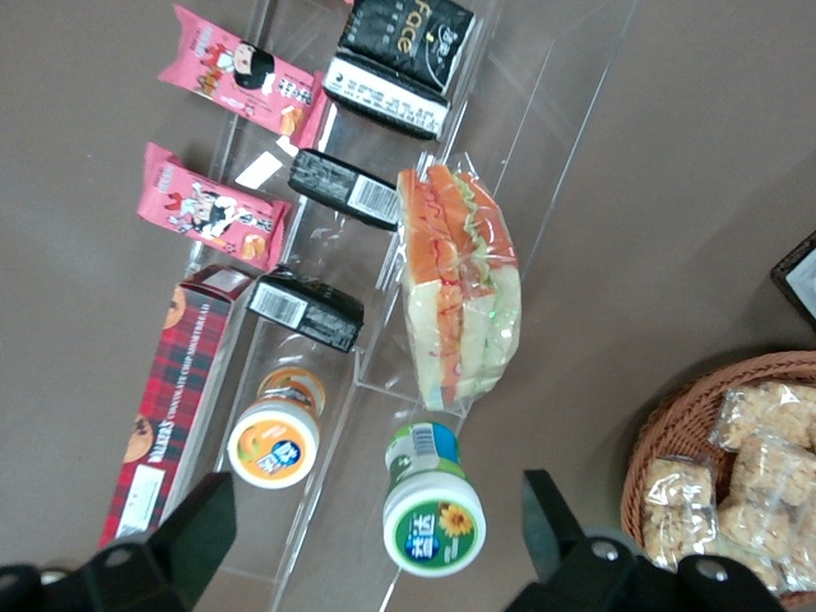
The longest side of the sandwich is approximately 14.0 cm.
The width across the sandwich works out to 4.9 cm.
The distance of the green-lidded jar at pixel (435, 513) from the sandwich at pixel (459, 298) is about 12.2 cm.
